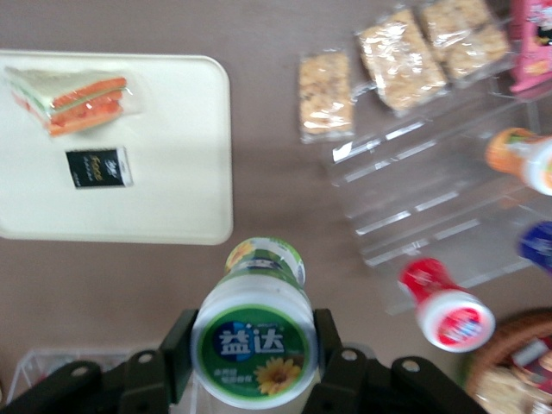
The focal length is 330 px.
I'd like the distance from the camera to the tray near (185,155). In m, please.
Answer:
Its depth is about 0.474 metres.
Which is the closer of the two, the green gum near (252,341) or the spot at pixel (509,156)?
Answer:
The green gum near (252,341), by the look of it.
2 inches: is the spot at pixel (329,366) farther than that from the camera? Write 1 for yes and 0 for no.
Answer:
1
